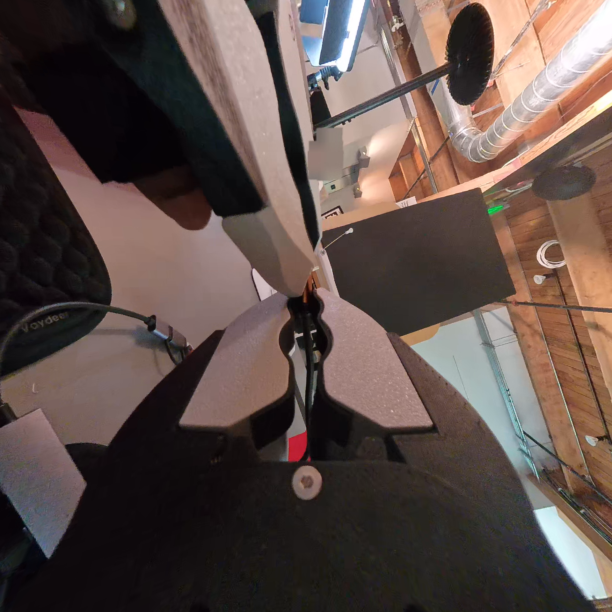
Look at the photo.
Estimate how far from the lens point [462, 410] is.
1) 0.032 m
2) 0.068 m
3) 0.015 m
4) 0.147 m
2

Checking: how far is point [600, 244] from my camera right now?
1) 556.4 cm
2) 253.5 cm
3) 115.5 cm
2

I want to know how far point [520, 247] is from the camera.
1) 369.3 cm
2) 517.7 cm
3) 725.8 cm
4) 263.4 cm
1

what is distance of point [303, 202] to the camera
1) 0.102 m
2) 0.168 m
1

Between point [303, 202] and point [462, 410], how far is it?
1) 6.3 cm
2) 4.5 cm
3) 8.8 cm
3

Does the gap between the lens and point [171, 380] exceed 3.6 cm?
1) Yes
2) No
1

